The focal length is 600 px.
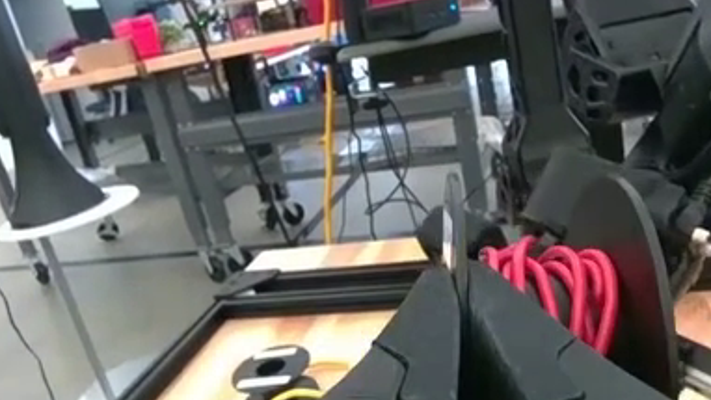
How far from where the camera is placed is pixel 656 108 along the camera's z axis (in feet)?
0.941

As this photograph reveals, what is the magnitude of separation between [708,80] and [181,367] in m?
0.537

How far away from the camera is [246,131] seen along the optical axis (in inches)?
98.55

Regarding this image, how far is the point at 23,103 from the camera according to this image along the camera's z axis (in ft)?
5.546

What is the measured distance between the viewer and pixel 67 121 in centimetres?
335.4

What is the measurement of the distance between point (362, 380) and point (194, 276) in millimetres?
2886

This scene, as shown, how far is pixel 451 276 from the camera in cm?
9.9

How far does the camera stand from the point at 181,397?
1.853ft

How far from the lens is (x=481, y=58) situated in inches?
35.62

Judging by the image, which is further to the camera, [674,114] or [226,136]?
[226,136]

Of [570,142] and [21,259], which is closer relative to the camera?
[570,142]

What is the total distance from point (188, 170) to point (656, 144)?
2461 millimetres

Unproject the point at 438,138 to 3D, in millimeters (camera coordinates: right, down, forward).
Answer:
(323, -237, 2313)

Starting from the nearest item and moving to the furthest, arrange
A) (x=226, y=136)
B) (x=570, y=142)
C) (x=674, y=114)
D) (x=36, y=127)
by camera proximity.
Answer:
(x=674, y=114), (x=570, y=142), (x=36, y=127), (x=226, y=136)

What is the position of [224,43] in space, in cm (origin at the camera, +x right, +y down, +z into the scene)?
(-49.1, -59.1, 230.8)

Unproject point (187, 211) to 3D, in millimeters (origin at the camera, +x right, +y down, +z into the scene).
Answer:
(-718, 48, 2645)

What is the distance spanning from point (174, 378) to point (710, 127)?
52.3 centimetres

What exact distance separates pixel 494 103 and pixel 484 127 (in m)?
0.099

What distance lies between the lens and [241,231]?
2967 mm

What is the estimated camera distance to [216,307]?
0.687 metres

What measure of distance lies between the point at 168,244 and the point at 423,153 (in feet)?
5.658

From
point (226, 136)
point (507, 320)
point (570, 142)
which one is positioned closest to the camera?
point (507, 320)
